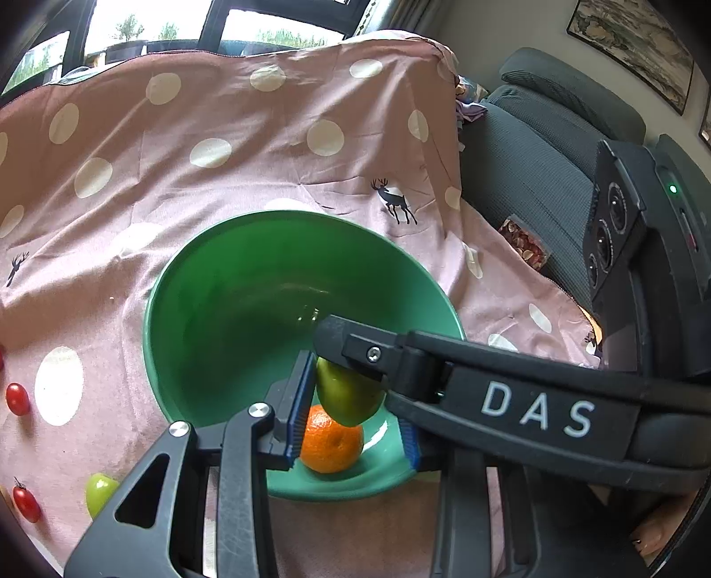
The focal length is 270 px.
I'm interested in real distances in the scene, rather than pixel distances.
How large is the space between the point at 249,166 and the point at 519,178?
58.6cm

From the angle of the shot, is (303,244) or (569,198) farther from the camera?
(569,198)

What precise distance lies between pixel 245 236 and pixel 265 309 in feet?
0.218

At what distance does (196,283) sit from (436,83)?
58.8 cm

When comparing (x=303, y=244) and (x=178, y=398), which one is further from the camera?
(x=303, y=244)

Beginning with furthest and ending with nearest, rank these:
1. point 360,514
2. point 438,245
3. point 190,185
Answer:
point 438,245, point 190,185, point 360,514

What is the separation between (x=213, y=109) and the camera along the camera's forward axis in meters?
0.341

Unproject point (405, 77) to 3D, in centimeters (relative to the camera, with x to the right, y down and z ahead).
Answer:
(9.7, -42.2, 41.2)

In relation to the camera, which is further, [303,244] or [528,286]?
[528,286]

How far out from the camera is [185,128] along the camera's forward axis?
1.045 ft

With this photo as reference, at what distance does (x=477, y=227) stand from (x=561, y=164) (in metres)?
0.347

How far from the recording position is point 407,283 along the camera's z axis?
23.0 centimetres

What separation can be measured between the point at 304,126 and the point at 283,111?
0.171 ft

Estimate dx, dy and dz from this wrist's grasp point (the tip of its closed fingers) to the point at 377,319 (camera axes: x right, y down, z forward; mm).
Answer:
(19, -9, 120)

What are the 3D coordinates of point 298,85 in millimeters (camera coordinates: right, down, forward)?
(-109, -388, 400)

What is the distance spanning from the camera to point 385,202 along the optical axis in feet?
1.418

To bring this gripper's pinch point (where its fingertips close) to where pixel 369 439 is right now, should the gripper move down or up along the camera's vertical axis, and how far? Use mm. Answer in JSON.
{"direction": "down", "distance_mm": 74}

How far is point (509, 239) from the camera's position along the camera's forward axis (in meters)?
0.499

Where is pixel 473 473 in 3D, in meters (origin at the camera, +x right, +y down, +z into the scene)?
(0.029, 0.044, 0.051)

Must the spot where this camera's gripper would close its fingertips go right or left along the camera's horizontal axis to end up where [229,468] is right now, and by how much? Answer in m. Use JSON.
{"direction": "left", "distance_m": 0.031}

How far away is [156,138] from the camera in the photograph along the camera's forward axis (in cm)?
28.8

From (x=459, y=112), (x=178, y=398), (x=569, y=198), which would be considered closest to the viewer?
(x=178, y=398)

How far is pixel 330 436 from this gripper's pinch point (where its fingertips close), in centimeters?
5.2

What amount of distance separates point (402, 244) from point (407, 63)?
398 mm

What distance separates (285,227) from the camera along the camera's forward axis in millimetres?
215

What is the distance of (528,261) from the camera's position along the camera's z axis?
47.9cm

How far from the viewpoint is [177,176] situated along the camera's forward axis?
302mm
